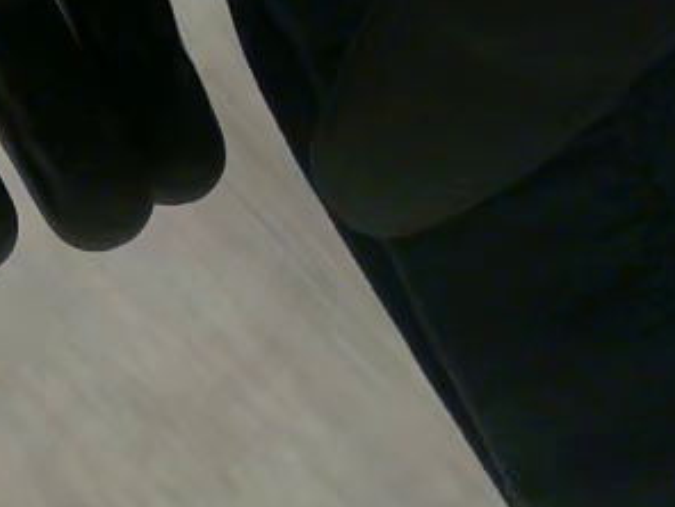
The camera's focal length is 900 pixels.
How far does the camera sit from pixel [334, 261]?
731 mm
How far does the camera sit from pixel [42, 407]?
660 mm
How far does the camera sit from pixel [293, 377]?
713 mm
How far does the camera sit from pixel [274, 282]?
717 mm
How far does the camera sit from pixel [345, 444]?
720 mm
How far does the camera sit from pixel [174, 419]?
686 mm
